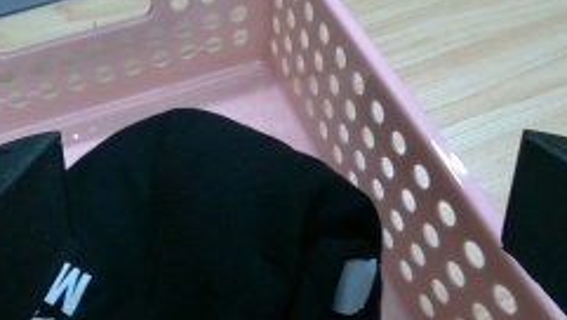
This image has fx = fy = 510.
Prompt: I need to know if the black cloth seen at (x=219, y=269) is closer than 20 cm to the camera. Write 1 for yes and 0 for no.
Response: 1

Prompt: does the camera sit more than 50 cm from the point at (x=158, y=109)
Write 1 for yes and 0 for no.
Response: 0

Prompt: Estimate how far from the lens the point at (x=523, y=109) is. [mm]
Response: 286 mm

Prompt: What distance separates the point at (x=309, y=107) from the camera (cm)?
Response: 25.6 cm

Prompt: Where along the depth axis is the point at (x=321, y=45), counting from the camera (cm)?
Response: 22.0 cm

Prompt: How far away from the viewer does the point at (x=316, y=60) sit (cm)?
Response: 23.0 cm

